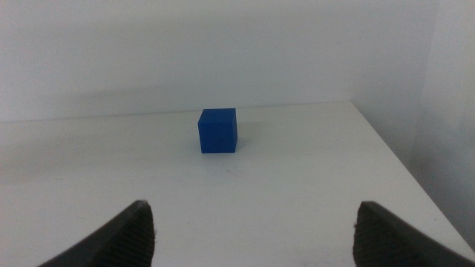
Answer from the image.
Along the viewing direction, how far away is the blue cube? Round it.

47 centimeters

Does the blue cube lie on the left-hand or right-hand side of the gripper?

left

